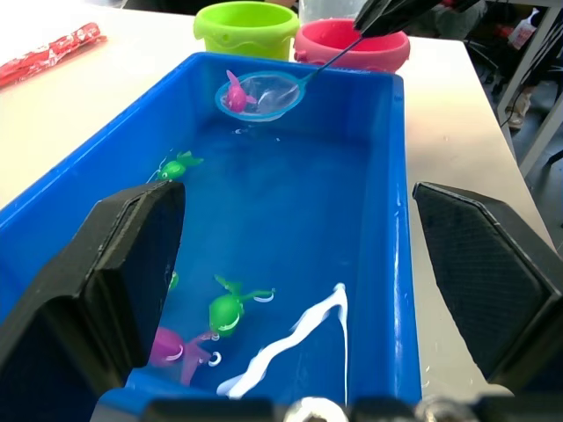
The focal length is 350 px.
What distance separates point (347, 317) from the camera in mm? That's 195 millimetres.
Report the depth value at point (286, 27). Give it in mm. Depth: 351 millimetres.
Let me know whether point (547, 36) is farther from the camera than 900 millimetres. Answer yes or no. Yes
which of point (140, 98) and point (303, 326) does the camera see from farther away Point (140, 98) is farther.
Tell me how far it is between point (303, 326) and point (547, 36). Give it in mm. They're about 1785 millimetres apart.
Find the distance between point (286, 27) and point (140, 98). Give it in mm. My estimate is 178 millimetres.
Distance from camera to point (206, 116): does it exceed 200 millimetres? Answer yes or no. Yes
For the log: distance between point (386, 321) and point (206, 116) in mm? Somewhere around 271 millimetres.
